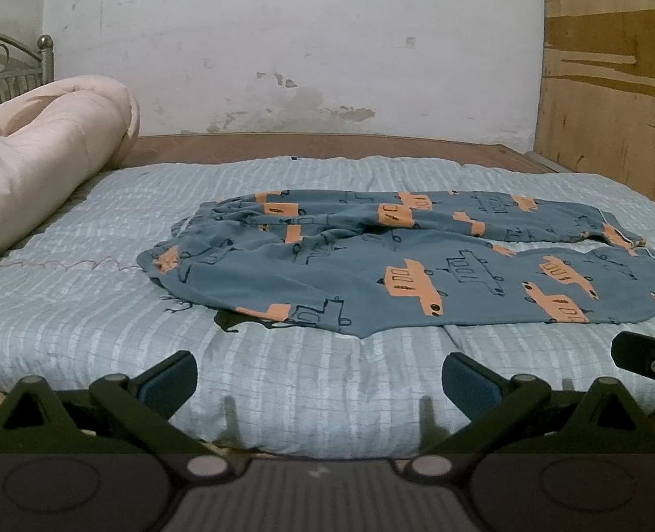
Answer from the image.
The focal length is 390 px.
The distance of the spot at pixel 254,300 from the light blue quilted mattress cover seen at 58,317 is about 15.5 centimeters.
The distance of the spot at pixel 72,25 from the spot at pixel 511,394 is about 205.7 centimeters.
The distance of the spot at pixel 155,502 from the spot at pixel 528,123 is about 177.8 centimeters.
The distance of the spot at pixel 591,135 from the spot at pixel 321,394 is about 133.4 centimeters.
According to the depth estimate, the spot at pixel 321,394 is 20.7 centimeters from the camera.
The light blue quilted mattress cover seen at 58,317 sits 23.3 centimeters from the camera.
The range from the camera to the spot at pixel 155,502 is 4.6 centimeters.
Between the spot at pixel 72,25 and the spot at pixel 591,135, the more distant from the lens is the spot at pixel 72,25.
